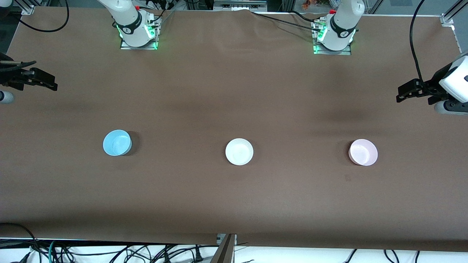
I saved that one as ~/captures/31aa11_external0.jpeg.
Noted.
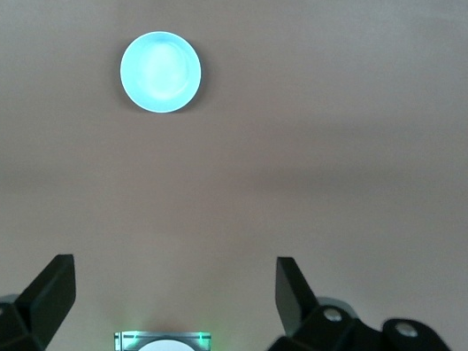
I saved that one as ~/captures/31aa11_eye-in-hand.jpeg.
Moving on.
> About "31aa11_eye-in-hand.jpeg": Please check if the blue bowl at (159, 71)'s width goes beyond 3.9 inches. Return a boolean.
True
